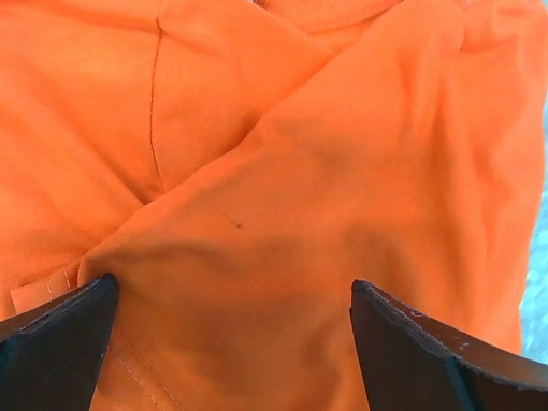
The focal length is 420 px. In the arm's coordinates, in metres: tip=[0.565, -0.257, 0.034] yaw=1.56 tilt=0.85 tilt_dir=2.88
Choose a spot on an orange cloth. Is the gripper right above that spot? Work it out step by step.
Orange cloth: pixel (181, 137)
Spot straight below the gripper: (229, 286)
Offset right in the image ~ -0.018 m
Offset up in the image ~ 0.052 m
Image right, in the arm's axes = (cos(yaw), sin(yaw)) = (cos(1.56), sin(1.56)) = (0.011, 1.000)
Image up, in the arm's axes = (-sin(yaw), cos(yaw)) = (-1.000, 0.011)
Move = offset right * image right + offset up * image up = -0.018 * (0.011, 1.000) + 0.052 * (-1.000, 0.011) = (-0.052, -0.017) m
Goal = tip + move = (0.565, -0.257) + (-0.052, -0.017) = (0.513, -0.274) m
Distance to move = sqrt((-0.052)**2 + (-0.017)**2) = 0.055 m
Lined up (within 0.02 m)? 0.055 >= 0.02, so no
